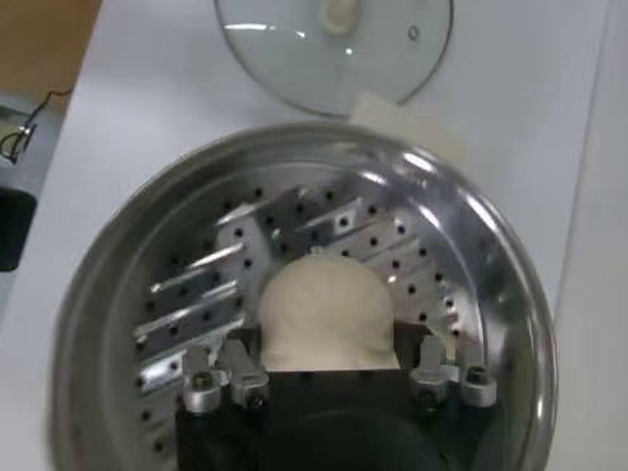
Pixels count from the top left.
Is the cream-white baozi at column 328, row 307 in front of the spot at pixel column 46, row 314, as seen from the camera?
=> yes
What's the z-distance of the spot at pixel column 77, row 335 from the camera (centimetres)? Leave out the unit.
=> 23.5
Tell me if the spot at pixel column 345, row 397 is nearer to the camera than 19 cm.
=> yes
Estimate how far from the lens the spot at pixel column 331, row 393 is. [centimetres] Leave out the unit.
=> 15.4
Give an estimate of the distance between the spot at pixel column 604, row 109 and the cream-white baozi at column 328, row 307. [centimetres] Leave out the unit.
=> 52.5
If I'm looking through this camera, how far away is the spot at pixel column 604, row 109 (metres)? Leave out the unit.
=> 0.535
